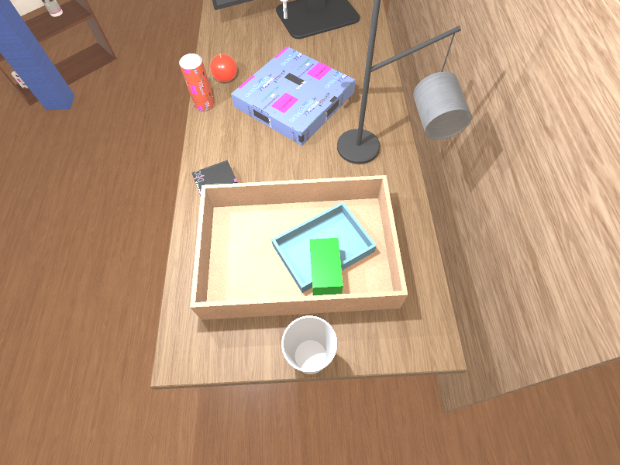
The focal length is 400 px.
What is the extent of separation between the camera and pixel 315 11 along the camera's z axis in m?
1.199

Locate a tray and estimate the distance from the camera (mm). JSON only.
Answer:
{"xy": [322, 227], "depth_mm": 843}

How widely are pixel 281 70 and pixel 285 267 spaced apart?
1.759 ft

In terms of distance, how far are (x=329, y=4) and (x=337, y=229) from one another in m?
0.785

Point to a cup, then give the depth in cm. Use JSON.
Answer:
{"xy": [309, 344], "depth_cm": 72.7}

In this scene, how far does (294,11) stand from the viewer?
120.2 cm

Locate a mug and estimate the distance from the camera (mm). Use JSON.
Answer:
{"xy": [439, 101], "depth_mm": 761}

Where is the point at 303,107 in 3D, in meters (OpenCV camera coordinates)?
(-0.016, -0.302, 0.961)

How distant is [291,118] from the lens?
945 mm

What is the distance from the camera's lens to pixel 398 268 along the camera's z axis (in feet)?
2.359

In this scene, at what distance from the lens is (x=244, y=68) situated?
1.097 metres

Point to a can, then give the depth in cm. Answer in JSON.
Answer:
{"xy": [197, 81], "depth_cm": 94.0}

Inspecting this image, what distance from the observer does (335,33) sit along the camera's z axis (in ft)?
3.814

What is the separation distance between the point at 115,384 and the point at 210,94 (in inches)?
45.80

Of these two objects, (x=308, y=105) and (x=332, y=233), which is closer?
(x=332, y=233)

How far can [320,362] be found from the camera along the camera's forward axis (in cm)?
71.1

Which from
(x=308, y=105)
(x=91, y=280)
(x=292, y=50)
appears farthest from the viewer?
(x=91, y=280)

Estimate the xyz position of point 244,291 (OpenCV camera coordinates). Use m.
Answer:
(-0.128, 0.115, 0.780)

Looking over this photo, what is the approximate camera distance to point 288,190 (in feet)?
2.737

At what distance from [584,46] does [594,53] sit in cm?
3.0

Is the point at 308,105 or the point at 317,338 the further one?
the point at 308,105
